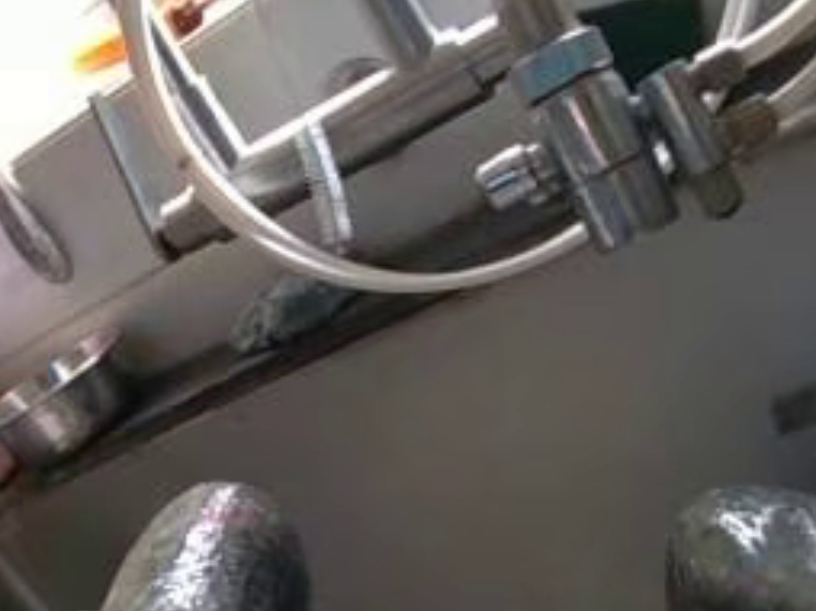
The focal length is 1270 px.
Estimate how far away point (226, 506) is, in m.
0.095
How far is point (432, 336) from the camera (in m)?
0.524
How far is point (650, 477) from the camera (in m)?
0.532
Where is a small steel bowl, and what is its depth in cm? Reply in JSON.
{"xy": [69, 403], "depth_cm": 60.3}
